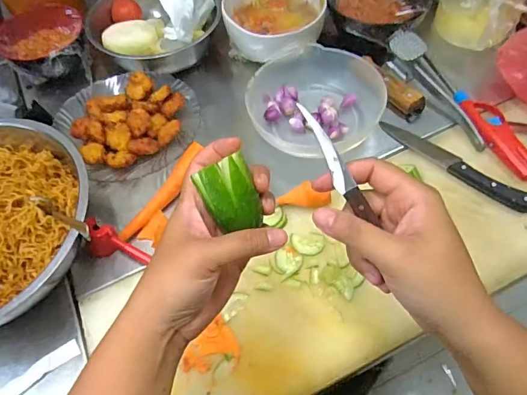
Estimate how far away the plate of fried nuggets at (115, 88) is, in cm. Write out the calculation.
Opposite edges: (53, 123), (200, 123)
Real size ≈ 19.9 cm
Apparent size = 200 - 53 = 147 px
Focal length ≈ 430 px
Depth = focal length × real size / apparent size = 430 × 19.9 / 147 = 58.2 cm
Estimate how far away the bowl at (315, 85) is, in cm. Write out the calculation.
Opposite edges: (244, 101), (387, 101)
Real size ≈ 19.5 cm
Apparent size = 387 - 244 = 143 px
Depth = focal length × real size / apparent size = 430 × 19.5 / 143 = 58.6 cm
